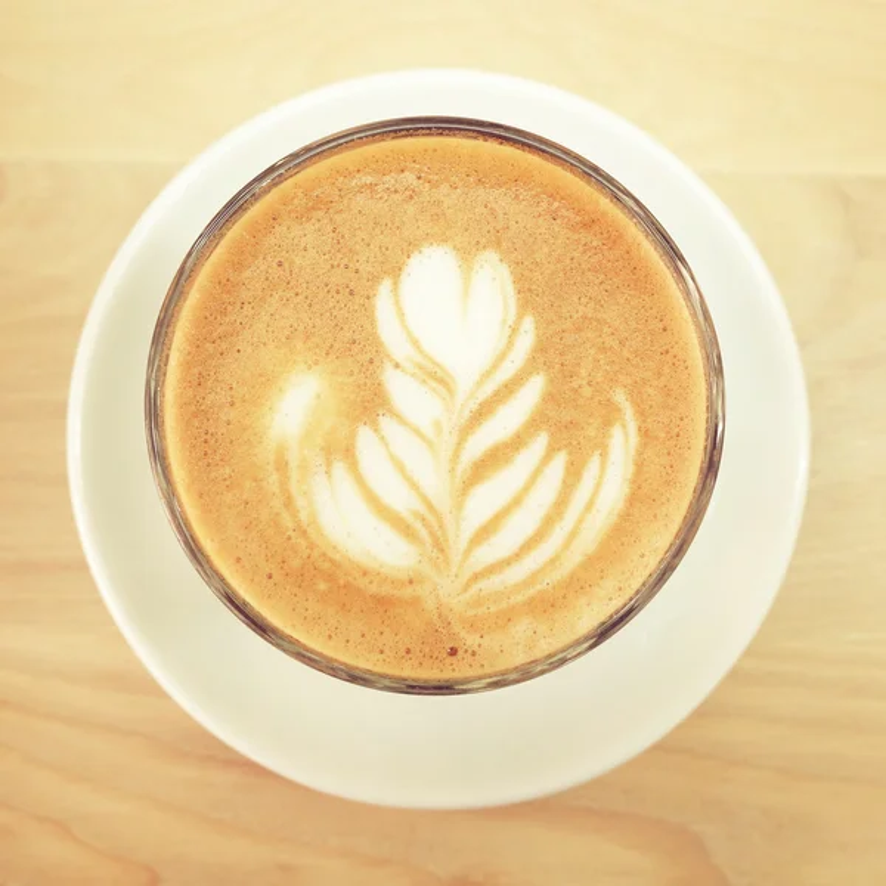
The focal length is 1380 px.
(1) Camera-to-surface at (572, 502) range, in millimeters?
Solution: 230
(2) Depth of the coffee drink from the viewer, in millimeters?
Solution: 229
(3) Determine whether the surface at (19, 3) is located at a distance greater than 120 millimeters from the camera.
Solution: Yes.
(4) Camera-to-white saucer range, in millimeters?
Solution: 248
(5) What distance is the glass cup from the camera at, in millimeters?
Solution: 229
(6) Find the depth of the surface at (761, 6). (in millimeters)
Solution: 259
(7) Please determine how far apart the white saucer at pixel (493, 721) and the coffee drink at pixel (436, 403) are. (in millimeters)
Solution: 60
